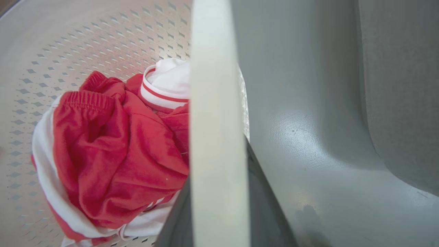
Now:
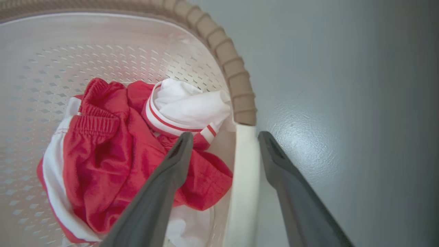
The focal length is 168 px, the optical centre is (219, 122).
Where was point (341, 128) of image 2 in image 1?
[337, 60]
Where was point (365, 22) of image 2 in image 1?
out of view
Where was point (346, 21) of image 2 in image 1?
out of view
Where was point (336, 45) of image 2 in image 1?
out of view
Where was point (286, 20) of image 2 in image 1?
out of view
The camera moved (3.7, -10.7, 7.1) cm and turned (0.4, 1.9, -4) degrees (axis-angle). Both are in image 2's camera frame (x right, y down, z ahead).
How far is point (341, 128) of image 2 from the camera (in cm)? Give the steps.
In image 1: (337, 60)
Lens distortion: small
Corrected for the turn = (337, 60) rotated by (-0.4, -1.9, 4) degrees = (332, 71)
Shift in y = 71 - 128 = -57 px
Pixels from centre = 71 - 122 = -51 px
Depth = (focal length · move down - pixels from centre · move ahead) / shift = (168 · (-10.7) - (-51) · 7.1) / (-57) = (-1797.6 - (-362.1)) / (-57) = -1435.5 / (-57) = 25.2 cm
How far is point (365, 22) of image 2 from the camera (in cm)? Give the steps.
In image 1: out of view, so can't triangulate
Depth by eye ≈ 25.1 cm
